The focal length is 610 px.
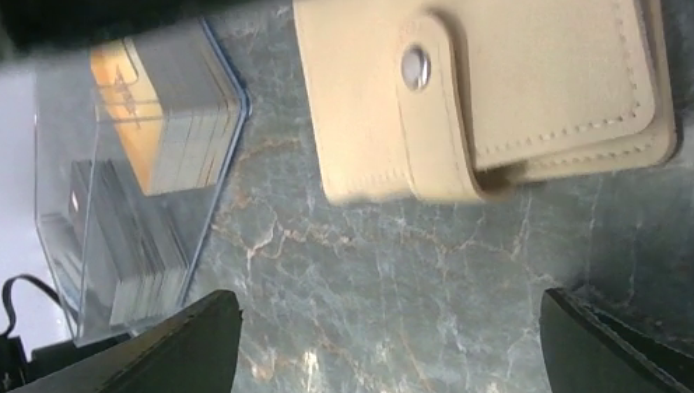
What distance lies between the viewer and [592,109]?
0.376ft

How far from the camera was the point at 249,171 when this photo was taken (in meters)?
0.279

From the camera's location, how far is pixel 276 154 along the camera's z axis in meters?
0.255

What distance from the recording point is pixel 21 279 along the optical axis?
0.759m

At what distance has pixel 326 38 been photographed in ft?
0.576

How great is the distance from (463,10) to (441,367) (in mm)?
110

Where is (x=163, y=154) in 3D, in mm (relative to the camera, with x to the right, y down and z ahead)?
(-76, -17, 261)

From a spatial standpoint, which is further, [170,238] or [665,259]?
[170,238]

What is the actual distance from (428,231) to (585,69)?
8.0cm

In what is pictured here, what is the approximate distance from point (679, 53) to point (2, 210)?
78.2cm

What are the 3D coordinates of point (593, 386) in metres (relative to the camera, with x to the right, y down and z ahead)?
(0.046, 0.035, 0.106)

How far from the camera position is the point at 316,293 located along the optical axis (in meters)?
0.246

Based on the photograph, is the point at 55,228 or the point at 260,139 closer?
the point at 260,139

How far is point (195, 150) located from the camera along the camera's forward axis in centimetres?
26.9

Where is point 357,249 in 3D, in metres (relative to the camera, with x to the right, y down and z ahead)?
(0.004, 0.019, 0.217)

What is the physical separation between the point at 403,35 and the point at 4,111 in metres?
0.688

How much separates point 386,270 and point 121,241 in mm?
205

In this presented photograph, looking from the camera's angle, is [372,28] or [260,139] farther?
[260,139]

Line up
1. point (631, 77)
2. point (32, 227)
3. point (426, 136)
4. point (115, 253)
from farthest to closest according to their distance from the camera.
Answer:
point (32, 227) → point (115, 253) → point (426, 136) → point (631, 77)

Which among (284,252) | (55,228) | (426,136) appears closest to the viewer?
(426,136)

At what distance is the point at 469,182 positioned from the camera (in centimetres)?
13.9

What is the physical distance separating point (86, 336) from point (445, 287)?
0.271 meters

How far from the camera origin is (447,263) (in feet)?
0.587
